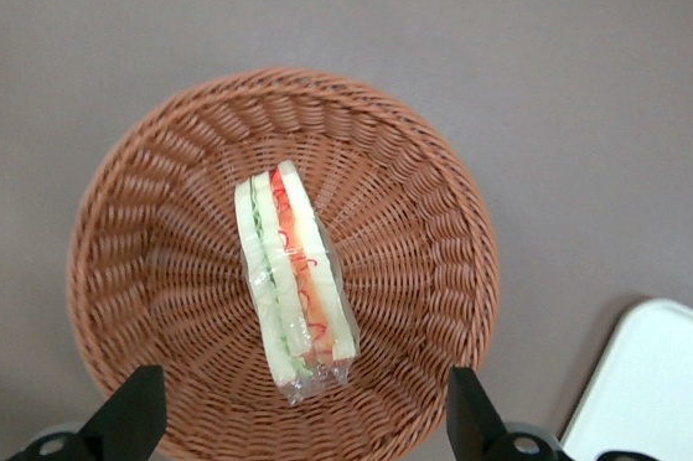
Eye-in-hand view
Which way the basket at x=132, y=228 moves to reach the tray at x=676, y=400, left or right in the image: right.
the sandwich is the destination; in depth from the camera, the tray at x=676, y=400 goes closer
from the camera's view, the basket at x=132, y=228 is, relative to the sandwich, on the left.
best vertical move in the frame to get away from the tray at x=676, y=400: up
The basket at x=132, y=228 is the target; the vertical direction the tray at x=676, y=400 needs to travel in the image is up.
In image terms, the vertical direction the tray at x=676, y=400 must move to reach the sandwich is up.
